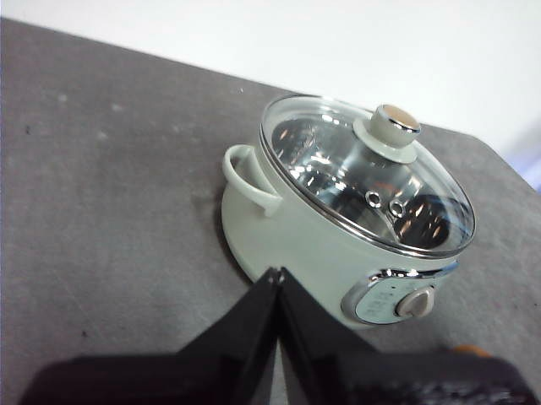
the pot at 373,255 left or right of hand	Right.
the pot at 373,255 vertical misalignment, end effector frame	Down 7 centimetres.
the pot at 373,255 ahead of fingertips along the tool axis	16 centimetres.
